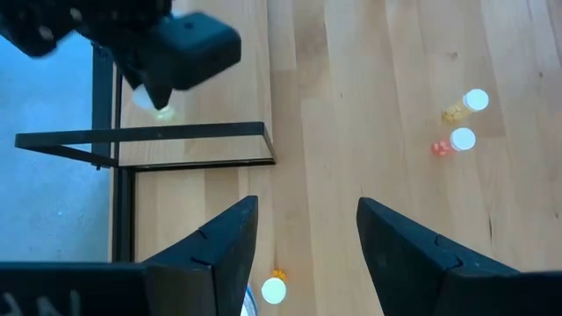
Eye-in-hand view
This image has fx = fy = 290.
- more distant: the spot at pixel (61, 109) or the white-capped orange bottle at (274, 288): The spot at pixel (61, 109)
- distance from camera to the spot at pixel (120, 175): 38.7 cm
- straight-line distance the spot at pixel (46, 102) to the white-capped orange bottle at (274, 288): 148.7 cm
- the spot at pixel (247, 175) ↔ the spot at pixel (120, 175) distance: 17.2 cm
- depth reading for the spot at pixel (406, 256): 7.1 cm
